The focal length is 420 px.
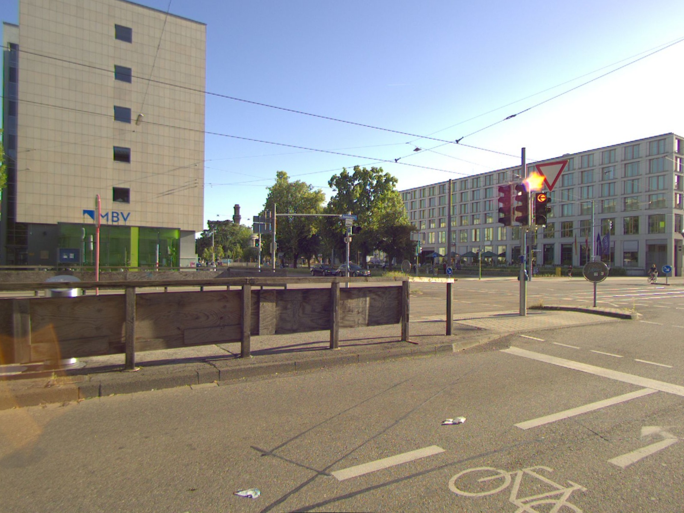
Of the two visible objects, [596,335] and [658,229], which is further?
[658,229]

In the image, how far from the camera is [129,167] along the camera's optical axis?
35.7 m

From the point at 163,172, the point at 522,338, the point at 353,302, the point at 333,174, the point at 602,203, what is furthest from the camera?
the point at 602,203

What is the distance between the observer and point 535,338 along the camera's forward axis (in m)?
8.01

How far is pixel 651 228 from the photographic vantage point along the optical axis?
7320 centimetres

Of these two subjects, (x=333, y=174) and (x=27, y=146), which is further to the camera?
(x=333, y=174)

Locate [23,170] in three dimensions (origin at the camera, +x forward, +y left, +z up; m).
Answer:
(31.79, 24.52, 6.32)

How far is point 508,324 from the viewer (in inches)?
376

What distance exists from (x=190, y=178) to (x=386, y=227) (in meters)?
29.1

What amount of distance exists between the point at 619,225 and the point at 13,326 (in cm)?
9064

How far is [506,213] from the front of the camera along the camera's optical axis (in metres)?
11.5

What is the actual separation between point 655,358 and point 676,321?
5.26 metres

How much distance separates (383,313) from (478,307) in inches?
283

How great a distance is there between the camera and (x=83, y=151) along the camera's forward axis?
111 ft

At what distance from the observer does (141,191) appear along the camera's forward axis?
119 feet

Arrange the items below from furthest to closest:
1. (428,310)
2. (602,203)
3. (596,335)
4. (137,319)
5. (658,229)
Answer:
(602,203)
(658,229)
(428,310)
(596,335)
(137,319)

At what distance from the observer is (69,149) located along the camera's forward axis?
1312 inches

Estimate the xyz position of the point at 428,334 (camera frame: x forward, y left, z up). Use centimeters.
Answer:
(771, -157, -136)

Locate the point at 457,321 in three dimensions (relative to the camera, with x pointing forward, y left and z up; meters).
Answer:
(9.62, -2.61, -1.42)

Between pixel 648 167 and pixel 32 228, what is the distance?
88487 mm

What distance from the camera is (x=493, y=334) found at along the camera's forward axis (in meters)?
8.39

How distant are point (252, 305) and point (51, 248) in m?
34.9

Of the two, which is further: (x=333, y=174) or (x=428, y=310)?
(x=333, y=174)
